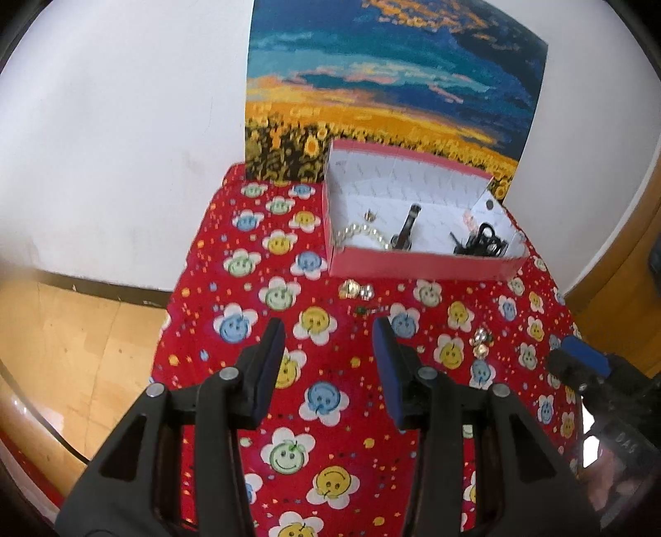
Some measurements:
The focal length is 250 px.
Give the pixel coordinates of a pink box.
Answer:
(413, 264)
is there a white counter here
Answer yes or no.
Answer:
No
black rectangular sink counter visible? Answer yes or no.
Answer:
No
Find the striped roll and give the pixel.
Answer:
I can't tell, because I don't see any striped roll.
